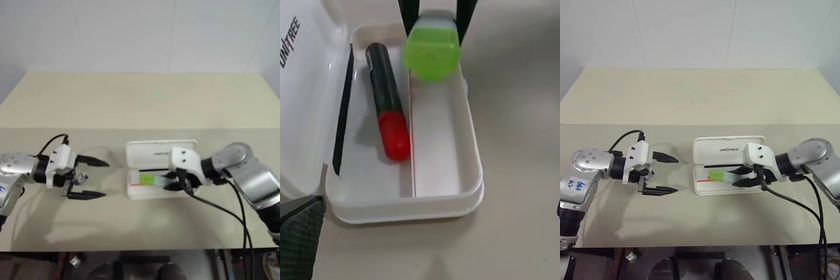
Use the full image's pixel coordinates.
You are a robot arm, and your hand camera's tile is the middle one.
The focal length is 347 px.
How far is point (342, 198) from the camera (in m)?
0.196
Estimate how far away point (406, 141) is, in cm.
21.1
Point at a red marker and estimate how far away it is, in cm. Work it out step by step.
Location: (385, 100)
Endpoints: (375, 104), (400, 99)
Span in the image = √((400 − 375)² + (104 − 99)²) = 25 px
Real span ≈ 1.6 cm
Distance from the camera = focal length × real span ÷ span in the image = 347 × 1.6 ÷ 25 = 22.2 cm
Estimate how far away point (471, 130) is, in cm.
20.3
